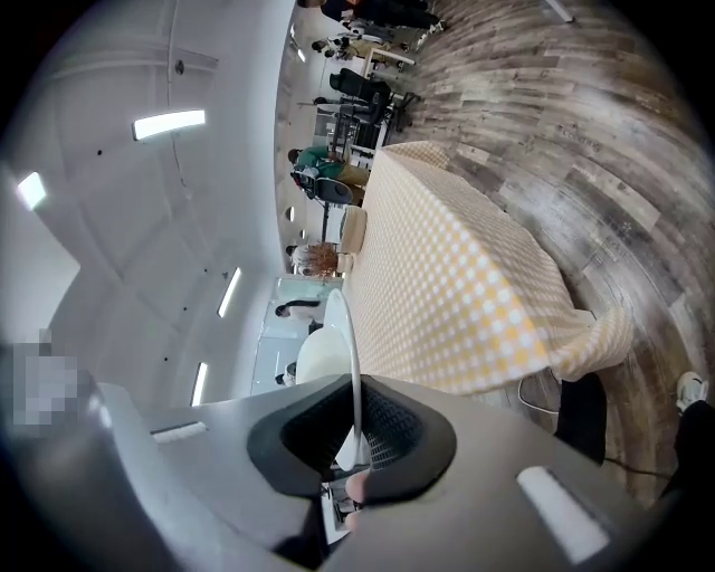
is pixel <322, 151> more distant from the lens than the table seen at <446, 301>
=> Yep
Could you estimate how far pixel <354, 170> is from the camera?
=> 1.74 m
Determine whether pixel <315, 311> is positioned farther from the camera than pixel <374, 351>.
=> Yep
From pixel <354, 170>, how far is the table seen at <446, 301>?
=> 2.09 m
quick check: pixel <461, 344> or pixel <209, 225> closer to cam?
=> Pixel <461, 344>
